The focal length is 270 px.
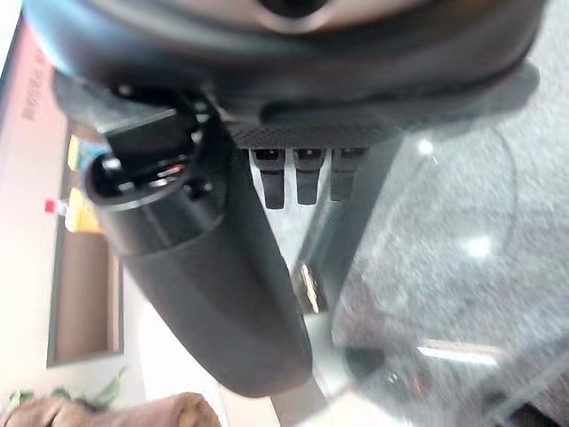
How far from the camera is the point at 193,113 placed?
0.07 m

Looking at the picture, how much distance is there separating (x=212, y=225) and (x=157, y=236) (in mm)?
14

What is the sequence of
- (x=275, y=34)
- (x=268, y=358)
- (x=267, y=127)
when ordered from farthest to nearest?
1. (x=268, y=358)
2. (x=267, y=127)
3. (x=275, y=34)

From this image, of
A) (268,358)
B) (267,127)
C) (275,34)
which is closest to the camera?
(275,34)

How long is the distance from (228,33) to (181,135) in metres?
0.03

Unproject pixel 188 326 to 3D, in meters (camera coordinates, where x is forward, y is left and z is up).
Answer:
(0.081, 0.029, -0.032)

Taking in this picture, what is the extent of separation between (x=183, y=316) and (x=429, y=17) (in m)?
0.09

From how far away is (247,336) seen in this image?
91 mm

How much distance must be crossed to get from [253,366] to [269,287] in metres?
0.03

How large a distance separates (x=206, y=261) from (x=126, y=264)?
0.02 metres

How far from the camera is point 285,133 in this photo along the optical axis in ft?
0.25

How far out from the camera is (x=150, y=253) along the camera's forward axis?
0.07 meters

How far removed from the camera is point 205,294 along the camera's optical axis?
75 mm

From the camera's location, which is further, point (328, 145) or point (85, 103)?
point (328, 145)

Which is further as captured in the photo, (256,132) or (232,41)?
(256,132)

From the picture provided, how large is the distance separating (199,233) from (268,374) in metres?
0.07

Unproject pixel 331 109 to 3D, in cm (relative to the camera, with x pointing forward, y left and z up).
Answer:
(6.2, -1.1, 2.6)

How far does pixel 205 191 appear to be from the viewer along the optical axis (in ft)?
0.24

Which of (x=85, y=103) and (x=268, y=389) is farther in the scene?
(x=268, y=389)

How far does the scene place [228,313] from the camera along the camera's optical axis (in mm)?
82

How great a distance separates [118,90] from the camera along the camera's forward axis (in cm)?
6.2

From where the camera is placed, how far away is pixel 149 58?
5.5 centimetres

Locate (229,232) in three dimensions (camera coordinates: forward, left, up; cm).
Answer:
(8.0, 1.6, -0.3)
